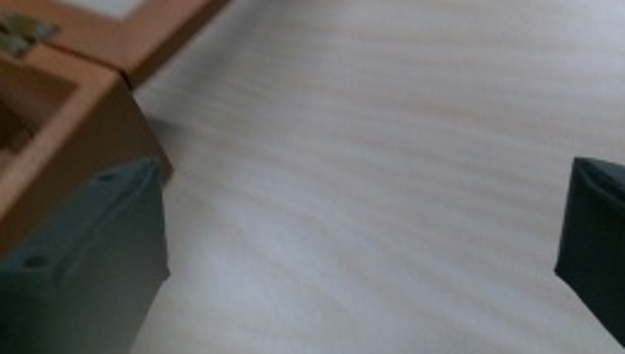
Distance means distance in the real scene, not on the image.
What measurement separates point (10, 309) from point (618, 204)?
85mm

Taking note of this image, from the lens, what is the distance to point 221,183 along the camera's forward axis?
0.596 ft

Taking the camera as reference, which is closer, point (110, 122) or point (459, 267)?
point (110, 122)

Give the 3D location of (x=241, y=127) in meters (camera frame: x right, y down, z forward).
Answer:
(-0.026, -0.018, 0.193)

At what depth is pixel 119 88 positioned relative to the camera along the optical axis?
13.9 centimetres

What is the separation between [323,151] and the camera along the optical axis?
18.5 cm

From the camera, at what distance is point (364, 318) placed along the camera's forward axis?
15.5 centimetres

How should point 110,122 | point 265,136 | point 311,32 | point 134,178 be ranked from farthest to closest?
point 311,32 → point 265,136 → point 110,122 → point 134,178

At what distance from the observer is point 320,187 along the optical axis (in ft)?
0.58

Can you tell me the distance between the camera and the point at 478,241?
0.16 m

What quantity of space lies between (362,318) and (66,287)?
0.10 meters

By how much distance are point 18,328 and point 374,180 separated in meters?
0.13

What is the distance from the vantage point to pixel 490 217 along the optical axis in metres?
0.17

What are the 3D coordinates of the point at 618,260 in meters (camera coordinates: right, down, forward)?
(0.047, 0.013, 0.080)

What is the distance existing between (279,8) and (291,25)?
12 millimetres

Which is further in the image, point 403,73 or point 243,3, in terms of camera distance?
point 243,3

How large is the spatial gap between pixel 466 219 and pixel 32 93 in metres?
0.14

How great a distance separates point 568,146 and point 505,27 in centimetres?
5.8

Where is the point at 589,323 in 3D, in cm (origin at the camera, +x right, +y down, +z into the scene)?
(7.9, 4.1, 15.0)

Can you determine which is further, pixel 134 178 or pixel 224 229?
pixel 224 229

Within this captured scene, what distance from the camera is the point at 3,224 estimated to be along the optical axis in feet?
0.38

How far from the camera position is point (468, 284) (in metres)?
0.16

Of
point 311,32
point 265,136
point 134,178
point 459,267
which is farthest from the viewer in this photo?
point 311,32
